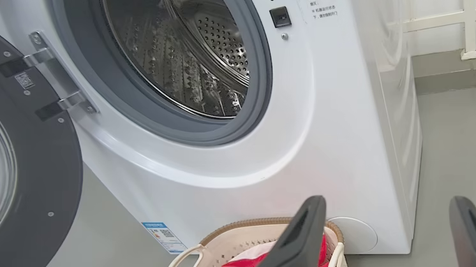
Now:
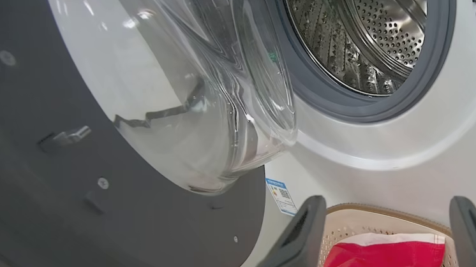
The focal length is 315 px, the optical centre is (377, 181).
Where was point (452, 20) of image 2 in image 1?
[265, 44]
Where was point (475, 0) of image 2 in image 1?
[277, 26]
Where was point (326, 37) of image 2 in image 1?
[177, 70]
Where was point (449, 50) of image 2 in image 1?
[272, 69]
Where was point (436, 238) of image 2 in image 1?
hidden
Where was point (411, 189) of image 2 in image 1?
[282, 195]
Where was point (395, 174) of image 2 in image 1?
[264, 184]
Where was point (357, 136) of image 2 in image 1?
[220, 158]
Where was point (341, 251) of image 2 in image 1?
out of view
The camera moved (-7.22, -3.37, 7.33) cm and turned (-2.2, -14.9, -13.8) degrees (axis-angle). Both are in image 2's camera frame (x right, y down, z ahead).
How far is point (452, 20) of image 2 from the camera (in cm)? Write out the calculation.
Match in image 1: (265, 44)
Lens distortion: small
Corrected for the turn = (265, 44) rotated by (2.2, 14.9, 13.8) degrees = (385, 23)
Parallax in x = 385 - 452 = -67 px
Pixels from centre = 385 - 377 = 8 px
Depth = (focal length * move right - pixels from centre * move ahead) / parallax = (315 * (-7.22) - 8 * 7.33) / (-67) = (-2274.3 - 58.64) / (-67) = -2332.94 / (-67) = 34.8 cm
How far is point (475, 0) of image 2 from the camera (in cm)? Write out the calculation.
Match in image 1: (277, 26)
Lens distortion: small
Corrected for the turn = (277, 26) rotated by (2.2, 14.9, 13.8) degrees = (400, 6)
Parallax in x = 400 - 475 = -75 px
Pixels from centre = 400 - 377 = 23 px
Depth = (focal length * move right - pixels from centre * move ahead) / parallax = (315 * (-7.22) - 23 * 7.33) / (-75) = (-2274.3 - 168.59) / (-75) = -2442.89 / (-75) = 32.6 cm
